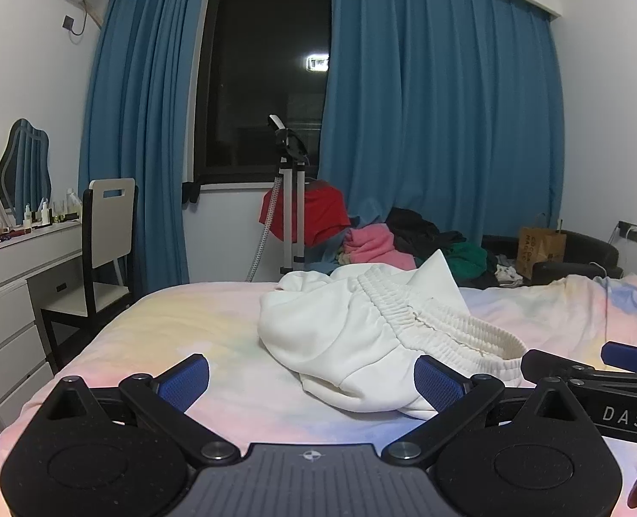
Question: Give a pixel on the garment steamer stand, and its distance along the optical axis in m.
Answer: (288,205), 1.2 m

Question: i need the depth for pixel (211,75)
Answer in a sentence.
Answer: Relative to the camera, pixel (211,75) sits at a depth of 1.7 m.

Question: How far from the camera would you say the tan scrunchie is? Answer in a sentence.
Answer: This image doesn't seem to have a tan scrunchie in it.

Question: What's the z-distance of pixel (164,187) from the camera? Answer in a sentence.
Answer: From where the picture was taken, pixel (164,187) is about 1.7 m away.

